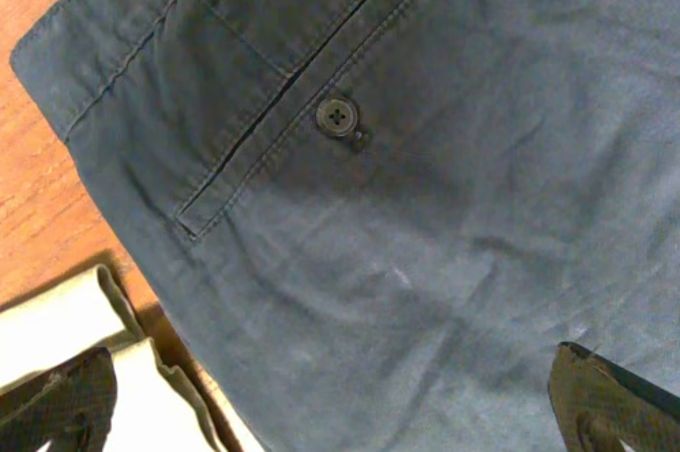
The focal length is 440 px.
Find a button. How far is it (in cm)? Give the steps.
Pixel: (337, 110)
Edge pixels: (316, 118), (357, 118)
Size in the image = 357 - 316 = 41 px
True size ≈ 1.5 cm
Distance = focal length * true size / size in the image = 440 * 1.5 / 41 = 16.1 cm
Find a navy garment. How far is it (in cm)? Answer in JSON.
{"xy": [379, 274], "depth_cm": 16.6}
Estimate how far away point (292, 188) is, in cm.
16.8
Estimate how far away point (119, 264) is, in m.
0.190
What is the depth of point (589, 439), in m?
0.078
